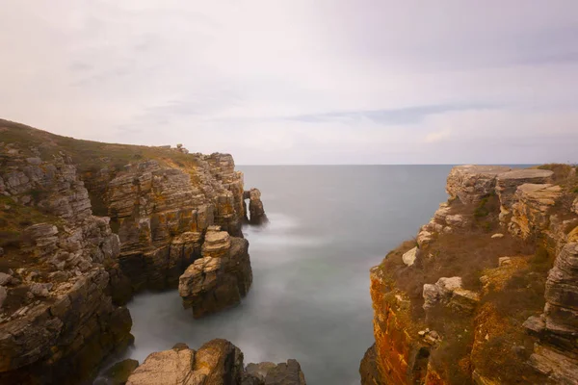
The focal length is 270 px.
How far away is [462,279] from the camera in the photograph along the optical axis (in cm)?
1348

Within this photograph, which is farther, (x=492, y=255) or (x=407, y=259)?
(x=407, y=259)

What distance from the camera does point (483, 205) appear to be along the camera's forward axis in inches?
813

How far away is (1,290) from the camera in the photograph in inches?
546

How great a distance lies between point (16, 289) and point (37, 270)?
1.78 m

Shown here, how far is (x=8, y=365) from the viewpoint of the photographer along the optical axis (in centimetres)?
1302

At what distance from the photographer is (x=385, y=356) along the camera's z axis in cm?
1501

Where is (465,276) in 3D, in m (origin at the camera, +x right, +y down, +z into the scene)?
(9.06, 4.32, 13.58)

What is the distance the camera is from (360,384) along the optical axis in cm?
2095

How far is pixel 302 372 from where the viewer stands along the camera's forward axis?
65.8ft

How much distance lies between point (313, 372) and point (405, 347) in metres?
12.5

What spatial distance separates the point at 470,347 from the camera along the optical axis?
10.7m

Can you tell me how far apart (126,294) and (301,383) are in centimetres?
1943

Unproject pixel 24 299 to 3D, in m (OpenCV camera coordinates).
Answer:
(-14.67, 5.96, 14.70)

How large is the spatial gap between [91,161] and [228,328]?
1089 inches

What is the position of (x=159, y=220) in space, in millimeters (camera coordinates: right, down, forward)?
(-15468, 3393, 31641)

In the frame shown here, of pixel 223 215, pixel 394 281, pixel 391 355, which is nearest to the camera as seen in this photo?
pixel 391 355

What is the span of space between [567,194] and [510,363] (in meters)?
9.35

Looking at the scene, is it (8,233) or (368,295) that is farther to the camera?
(368,295)

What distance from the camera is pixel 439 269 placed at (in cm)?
1550

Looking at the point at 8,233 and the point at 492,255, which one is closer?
the point at 492,255

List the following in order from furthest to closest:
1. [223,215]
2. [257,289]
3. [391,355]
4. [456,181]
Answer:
[223,215]
[257,289]
[456,181]
[391,355]

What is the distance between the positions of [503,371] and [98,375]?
23.2 m
